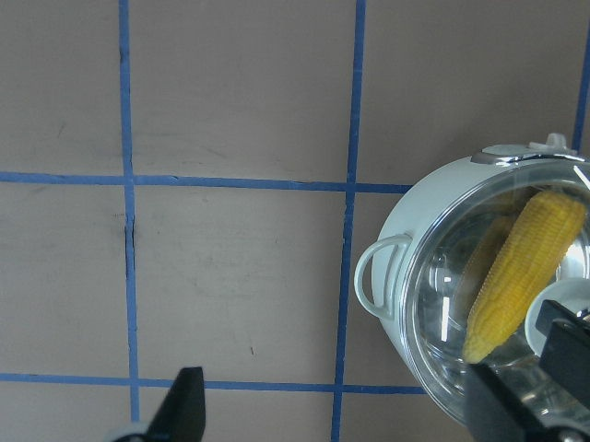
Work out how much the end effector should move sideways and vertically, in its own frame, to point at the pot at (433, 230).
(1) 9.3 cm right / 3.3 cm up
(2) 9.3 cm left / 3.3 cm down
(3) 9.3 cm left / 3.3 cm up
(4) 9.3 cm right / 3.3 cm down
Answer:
1
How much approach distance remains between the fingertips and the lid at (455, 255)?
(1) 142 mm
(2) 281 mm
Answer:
2
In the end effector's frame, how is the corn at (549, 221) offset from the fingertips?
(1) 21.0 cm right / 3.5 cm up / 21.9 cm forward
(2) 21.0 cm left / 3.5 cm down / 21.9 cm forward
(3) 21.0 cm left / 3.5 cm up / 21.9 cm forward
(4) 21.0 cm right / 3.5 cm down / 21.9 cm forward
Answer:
1
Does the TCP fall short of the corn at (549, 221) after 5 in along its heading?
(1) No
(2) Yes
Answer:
2
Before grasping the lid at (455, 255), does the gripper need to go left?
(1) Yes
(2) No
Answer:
2
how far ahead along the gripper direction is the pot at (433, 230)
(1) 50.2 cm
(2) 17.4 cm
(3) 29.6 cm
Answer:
2
